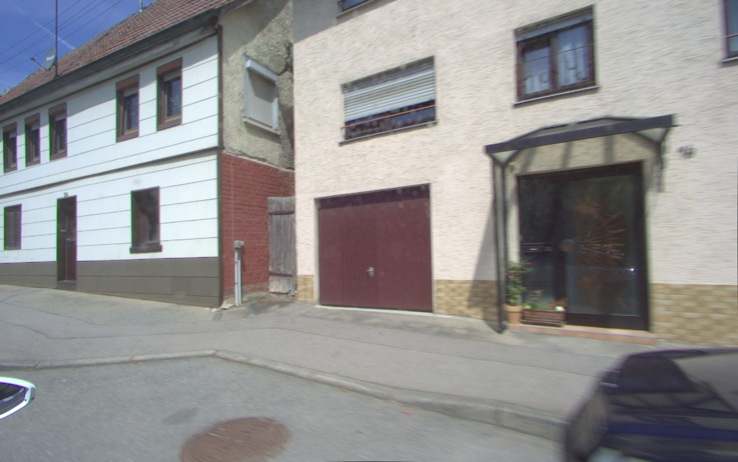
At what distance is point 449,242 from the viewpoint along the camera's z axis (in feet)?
19.8

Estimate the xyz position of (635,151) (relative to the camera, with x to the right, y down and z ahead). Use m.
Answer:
(3.38, -1.06, 4.79)

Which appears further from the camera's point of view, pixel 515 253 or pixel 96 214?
pixel 96 214

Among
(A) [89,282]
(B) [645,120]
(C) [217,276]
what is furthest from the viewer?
(A) [89,282]

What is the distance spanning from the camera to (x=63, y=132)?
412 inches

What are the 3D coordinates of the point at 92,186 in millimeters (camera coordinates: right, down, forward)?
(-6690, -1208, 9130)

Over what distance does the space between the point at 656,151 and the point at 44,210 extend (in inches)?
537

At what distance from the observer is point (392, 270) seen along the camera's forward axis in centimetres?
667

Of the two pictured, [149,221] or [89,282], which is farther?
[89,282]

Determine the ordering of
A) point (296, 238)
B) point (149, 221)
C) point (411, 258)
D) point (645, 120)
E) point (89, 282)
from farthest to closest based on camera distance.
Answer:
point (89, 282), point (149, 221), point (296, 238), point (411, 258), point (645, 120)

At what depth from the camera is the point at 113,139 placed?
8.86 metres

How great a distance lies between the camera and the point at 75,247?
982 centimetres

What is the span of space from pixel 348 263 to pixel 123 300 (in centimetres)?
483

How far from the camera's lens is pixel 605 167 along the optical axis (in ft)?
16.4

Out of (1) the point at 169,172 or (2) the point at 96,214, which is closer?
(1) the point at 169,172

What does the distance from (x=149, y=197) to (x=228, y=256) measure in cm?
297

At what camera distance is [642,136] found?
15.1ft

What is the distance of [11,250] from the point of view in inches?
443

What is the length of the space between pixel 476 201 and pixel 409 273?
5.32ft

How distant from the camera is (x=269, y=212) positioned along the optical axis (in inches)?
321

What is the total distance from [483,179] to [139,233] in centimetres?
741

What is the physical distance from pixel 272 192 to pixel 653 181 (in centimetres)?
675

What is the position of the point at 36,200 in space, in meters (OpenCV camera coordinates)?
(-9.33, -1.01, 10.56)
